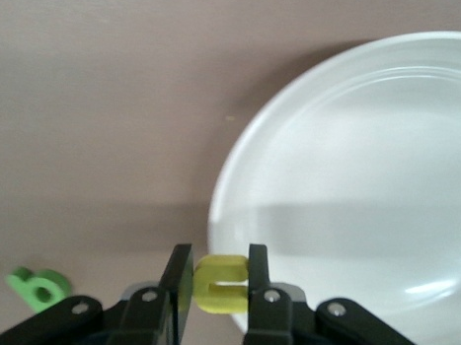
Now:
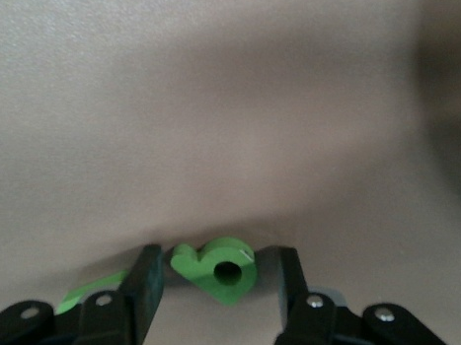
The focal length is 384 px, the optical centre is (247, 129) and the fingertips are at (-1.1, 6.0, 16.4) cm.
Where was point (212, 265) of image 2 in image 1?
[34, 287]
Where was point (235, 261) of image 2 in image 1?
[48, 288]
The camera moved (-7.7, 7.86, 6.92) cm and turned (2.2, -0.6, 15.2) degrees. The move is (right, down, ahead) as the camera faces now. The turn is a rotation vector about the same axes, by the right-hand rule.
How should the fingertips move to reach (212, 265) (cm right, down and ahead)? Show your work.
In image 1: (34, 287)
Lens distortion: small
With the camera's turn undone = (34, 287) rotated by (-2.2, 0.6, -15.2) degrees = (87, 354)
Shift in x = 87 - 212 = -125 px
Pixels from centre = 87 - 247 = -160 px
Depth = (focal length * move right - pixels from centre * move ahead) / shift = (384 * (-7.7) - (-160) * 6.92) / (-125) = (-2956.8 - (-1107.2)) / (-125) = -1849.6 / (-125) = 14.8 cm
Right of the camera = (x - centre x) * depth / focal length = (212 - 247) * 14.8 / 384 = -1.3 cm
Down from the camera = (y - centre y) * depth / focal length = (265 - 129) * 14.8 / 384 = 5.2 cm
Offset = (right, down, depth) - fingertips = (-1.3, 5.2, 14.8) - (-1.1, 6.0, 16.4) = (-0.2, -0.8, -1.6) cm
Between the fingers? yes
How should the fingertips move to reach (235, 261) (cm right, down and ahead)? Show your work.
In image 1: (48, 288)
Lens distortion: small
With the camera's turn undone = (48, 288) rotated by (-2.2, 0.6, -15.2) degrees = (100, 352)
Shift in x = 100 - 235 = -135 px
Pixels from centre = 100 - 247 = -147 px
Depth = (focal length * move right - pixels from centre * move ahead) / shift = (384 * (-7.7) - (-147) * 6.92) / (-135) = (-2956.8 - (-1017.24)) / (-135) = -1939.56 / (-135) = 14.4 cm
Right of the camera = (x - centre x) * depth / focal length = (235 - 247) * 14.4 / 384 = -0.5 cm
Down from the camera = (y - centre y) * depth / focal length = (261 - 129) * 14.4 / 384 = 5.0 cm
Offset = (right, down, depth) - fingertips = (-0.5, 5.0, 14.4) - (-1.1, 6.0, 16.4) = (0.6, -1.0, -2.0) cm
Between the fingers? maybe
